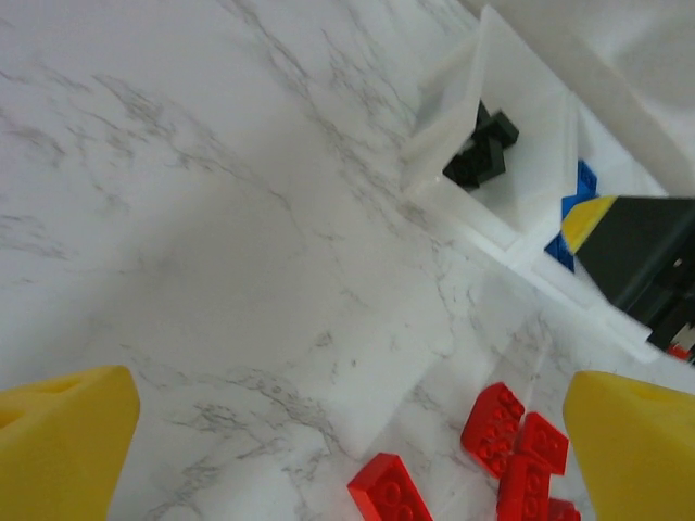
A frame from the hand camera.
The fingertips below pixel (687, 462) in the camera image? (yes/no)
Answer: no
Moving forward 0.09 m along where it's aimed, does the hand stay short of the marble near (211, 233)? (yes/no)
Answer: yes
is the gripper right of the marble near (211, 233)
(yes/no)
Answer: yes
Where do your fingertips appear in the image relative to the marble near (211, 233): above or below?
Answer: below
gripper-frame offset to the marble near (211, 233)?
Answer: left: 0.083 m, down: 0.038 m and forward: 0.155 m
